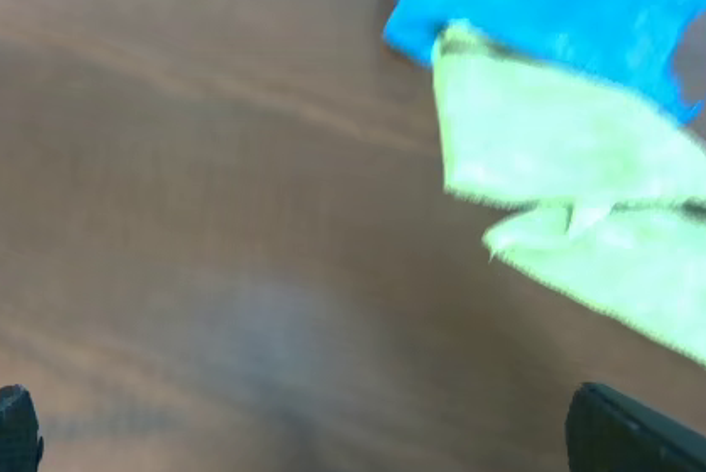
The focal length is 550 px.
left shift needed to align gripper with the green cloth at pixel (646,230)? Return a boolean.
false
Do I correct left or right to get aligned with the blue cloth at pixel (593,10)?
right
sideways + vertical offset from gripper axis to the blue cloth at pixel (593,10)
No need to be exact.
right 0.19 meters; up 0.05 meters
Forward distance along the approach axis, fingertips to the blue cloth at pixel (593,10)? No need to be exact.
around 0.30 meters
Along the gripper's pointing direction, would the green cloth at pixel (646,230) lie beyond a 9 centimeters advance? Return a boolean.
true
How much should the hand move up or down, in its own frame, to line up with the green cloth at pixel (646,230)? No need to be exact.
down 0.06 meters
